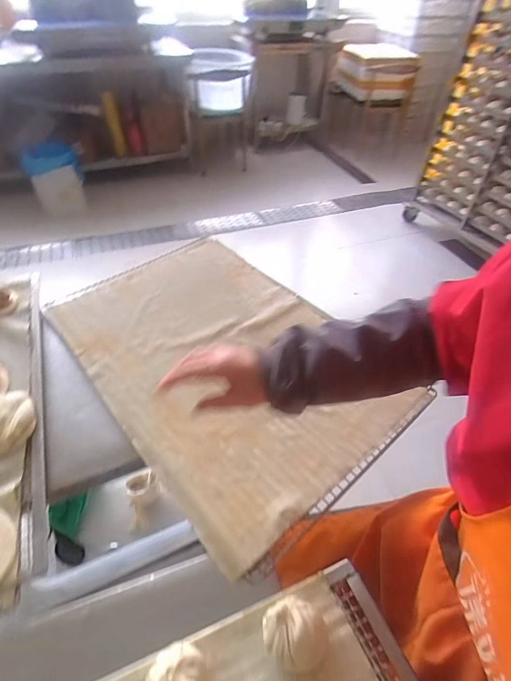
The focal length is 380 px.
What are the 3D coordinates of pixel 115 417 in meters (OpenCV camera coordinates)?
(-0.207, 0.114, 0.562)

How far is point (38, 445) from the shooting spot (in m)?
0.530

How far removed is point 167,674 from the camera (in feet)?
1.041

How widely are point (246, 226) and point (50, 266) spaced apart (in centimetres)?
124.6

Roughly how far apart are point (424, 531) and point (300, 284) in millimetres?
1955

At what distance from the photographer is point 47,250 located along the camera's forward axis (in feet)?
7.603

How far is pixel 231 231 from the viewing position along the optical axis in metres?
2.572

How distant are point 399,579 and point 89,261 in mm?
2308

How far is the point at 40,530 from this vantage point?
17.97 inches

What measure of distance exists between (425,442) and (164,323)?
2.395 feet

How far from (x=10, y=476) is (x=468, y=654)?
539 millimetres

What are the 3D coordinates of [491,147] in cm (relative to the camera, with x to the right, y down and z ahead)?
(116.7, -95.4, 188.8)

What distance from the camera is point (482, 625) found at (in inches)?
11.07

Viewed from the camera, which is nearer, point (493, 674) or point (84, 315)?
point (493, 674)

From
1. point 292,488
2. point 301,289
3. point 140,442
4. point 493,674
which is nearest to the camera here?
point 493,674

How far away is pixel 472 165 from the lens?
1939mm

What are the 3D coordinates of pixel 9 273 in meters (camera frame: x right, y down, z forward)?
(-1.469, -0.400, 2.273)

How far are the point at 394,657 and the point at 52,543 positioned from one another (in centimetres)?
93.2

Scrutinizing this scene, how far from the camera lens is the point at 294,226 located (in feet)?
8.422

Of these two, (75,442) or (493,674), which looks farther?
(75,442)

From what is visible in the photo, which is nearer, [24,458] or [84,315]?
[24,458]

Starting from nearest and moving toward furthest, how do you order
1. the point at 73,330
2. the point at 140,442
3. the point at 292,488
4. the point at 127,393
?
the point at 292,488 → the point at 140,442 → the point at 127,393 → the point at 73,330

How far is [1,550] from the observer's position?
0.426 meters
